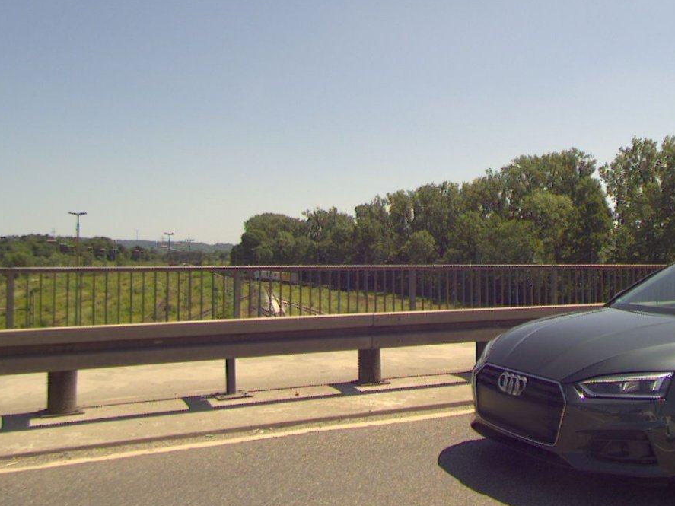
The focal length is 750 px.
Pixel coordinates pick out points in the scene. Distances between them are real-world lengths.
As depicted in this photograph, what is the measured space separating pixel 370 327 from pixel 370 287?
345cm

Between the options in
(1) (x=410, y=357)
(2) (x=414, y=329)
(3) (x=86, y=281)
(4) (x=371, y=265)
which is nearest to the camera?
(2) (x=414, y=329)

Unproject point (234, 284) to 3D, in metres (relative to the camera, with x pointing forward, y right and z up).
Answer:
(9.35, -1.24, -0.37)

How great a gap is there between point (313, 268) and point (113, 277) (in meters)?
2.44

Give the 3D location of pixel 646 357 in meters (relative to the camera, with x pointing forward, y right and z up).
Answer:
(4.29, 1.82, -0.59)

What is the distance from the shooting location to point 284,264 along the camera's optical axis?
9.60 m

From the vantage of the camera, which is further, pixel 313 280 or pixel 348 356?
pixel 313 280

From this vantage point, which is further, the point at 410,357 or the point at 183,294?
the point at 183,294

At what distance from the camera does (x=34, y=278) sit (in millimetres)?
8393

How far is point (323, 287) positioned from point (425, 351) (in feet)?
5.95

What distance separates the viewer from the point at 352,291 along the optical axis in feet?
33.5

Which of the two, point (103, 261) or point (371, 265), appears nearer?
point (103, 261)

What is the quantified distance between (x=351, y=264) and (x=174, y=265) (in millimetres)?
2301

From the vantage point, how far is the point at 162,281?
355 inches

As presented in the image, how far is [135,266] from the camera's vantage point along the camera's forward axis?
8.67m

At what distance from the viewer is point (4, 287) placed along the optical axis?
27.1 feet

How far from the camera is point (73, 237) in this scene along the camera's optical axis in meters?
48.9

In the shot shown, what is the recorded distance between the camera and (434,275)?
34.2ft

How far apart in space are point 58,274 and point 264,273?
236 cm

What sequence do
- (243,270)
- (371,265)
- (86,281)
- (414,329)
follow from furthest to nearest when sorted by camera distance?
(371,265), (243,270), (86,281), (414,329)

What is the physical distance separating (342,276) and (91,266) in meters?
3.02

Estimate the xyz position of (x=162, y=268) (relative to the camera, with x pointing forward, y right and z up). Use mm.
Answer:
(9003, -2036, -164)

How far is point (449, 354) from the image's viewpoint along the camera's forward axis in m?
8.29
